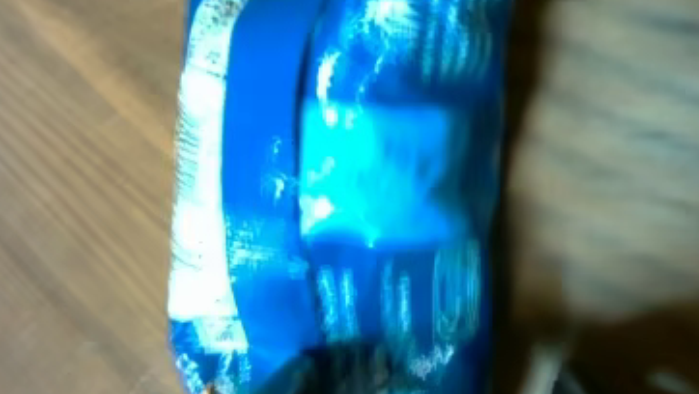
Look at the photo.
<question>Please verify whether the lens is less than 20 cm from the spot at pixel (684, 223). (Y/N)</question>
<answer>Y.</answer>
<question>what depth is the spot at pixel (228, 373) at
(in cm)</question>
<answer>9.5 cm.</answer>
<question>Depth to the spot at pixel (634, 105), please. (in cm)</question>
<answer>7.9 cm.</answer>
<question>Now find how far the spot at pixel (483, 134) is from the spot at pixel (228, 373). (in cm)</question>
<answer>5.1 cm.</answer>
